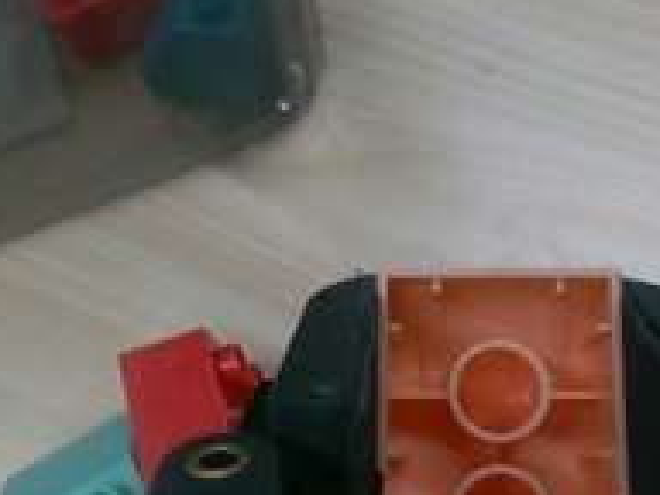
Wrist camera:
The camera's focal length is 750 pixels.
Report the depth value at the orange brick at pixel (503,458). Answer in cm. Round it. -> about 9 cm
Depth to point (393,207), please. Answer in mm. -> about 202 mm
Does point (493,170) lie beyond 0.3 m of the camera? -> no
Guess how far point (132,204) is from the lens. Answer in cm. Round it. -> about 22 cm
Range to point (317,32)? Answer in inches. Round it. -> about 8 in
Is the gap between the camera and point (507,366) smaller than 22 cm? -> yes
